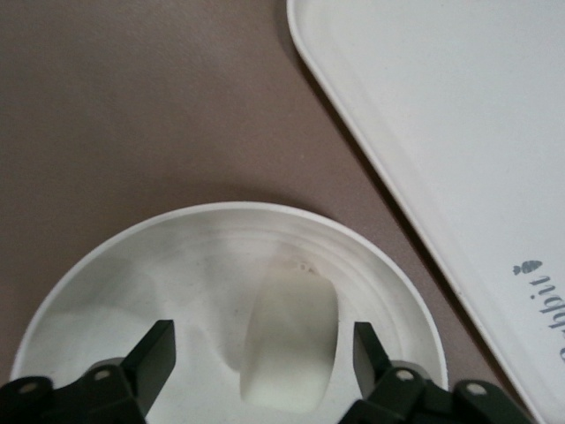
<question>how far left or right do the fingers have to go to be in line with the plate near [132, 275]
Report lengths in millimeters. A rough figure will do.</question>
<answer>left by 60 millimetres</answer>
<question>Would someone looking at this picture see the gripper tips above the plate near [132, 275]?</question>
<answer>no</answer>
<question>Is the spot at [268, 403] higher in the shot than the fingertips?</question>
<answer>no</answer>
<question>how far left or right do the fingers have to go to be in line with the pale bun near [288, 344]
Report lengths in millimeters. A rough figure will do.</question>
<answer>right by 12 millimetres</answer>
